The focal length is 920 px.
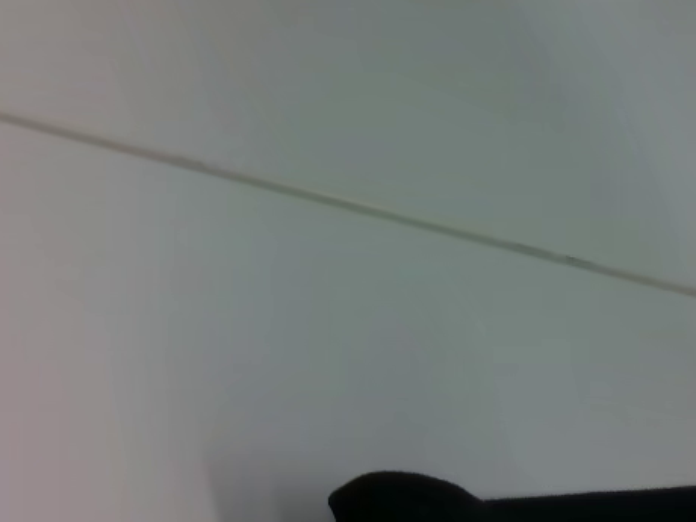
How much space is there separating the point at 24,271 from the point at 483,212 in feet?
0.639

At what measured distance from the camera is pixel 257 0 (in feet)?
1.316

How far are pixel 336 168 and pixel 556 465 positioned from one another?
13.1 cm

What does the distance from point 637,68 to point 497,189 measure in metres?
0.288

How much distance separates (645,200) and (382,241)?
0.670ft

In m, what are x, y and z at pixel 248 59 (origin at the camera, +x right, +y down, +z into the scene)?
(-0.039, -0.079, 0.362)

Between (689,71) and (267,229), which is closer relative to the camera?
(267,229)

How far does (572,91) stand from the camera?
52.6 centimetres

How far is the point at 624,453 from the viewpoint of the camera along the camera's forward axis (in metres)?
0.305

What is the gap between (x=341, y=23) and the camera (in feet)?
1.412

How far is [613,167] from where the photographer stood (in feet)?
1.563

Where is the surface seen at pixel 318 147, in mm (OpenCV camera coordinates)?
(-11, -42, 343)

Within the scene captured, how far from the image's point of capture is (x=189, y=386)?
0.232m

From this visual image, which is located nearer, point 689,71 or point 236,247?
point 236,247

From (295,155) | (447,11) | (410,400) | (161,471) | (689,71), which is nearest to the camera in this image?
(161,471)

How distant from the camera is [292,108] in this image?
35.3 centimetres

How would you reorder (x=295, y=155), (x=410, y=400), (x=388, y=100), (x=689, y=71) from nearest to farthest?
(x=410, y=400) < (x=295, y=155) < (x=388, y=100) < (x=689, y=71)

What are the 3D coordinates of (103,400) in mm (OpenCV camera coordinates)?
(-56, 32, 217)

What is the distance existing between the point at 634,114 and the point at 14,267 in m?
0.421

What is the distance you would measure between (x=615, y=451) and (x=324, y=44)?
0.698 ft

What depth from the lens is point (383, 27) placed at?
17.77 inches

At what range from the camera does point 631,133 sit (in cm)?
52.8
